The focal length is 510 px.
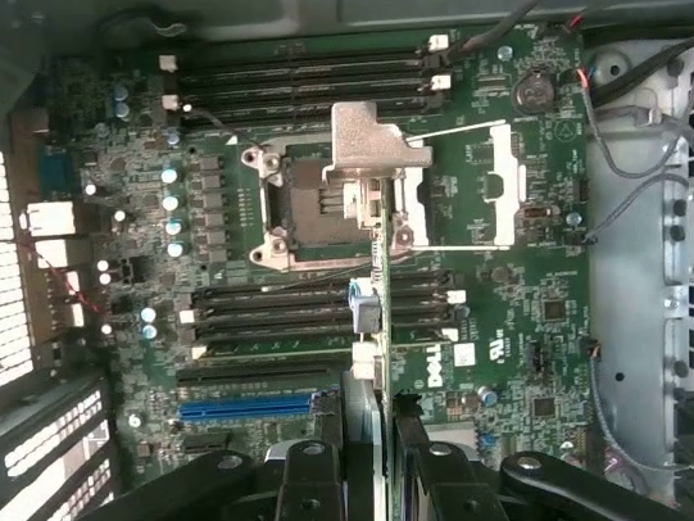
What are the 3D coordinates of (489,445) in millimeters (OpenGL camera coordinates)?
(85, -111, -302)

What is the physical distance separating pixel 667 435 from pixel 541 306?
12.4 centimetres

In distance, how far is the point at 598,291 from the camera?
31.2cm

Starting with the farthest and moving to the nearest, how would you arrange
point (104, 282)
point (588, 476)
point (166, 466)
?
point (166, 466) → point (104, 282) → point (588, 476)

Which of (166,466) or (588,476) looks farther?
(166,466)

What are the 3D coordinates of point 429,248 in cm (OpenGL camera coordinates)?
(4.3, 0.6, -26.6)

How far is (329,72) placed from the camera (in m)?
0.279

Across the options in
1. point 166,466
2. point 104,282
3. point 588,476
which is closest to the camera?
point 588,476

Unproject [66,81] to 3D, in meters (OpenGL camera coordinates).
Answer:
(-0.158, 0.101, -0.280)

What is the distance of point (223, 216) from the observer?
0.281 metres

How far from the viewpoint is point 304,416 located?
29.7cm

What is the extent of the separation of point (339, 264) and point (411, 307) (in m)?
0.047

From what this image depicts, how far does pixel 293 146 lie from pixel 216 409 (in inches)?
6.15

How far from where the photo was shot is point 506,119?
0.937 feet

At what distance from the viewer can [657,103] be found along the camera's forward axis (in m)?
0.306

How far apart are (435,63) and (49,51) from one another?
210 mm

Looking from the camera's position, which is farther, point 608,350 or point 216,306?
point 608,350

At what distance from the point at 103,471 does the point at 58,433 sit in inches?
2.14

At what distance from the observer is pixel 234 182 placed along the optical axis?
28.6cm

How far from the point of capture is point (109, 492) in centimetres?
28.4

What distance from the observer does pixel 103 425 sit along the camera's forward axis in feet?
0.937

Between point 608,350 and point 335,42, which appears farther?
point 608,350

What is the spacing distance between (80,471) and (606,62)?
0.371 m
